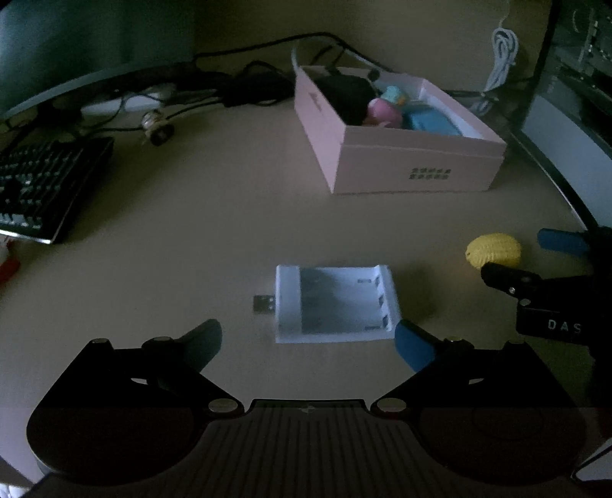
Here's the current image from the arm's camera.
estimated 3D distance, the surface at (411, 241) to the surface at (264, 226) - 4.6 inches.
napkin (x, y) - Not in the image.
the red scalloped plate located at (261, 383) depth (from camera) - No red scalloped plate visible.
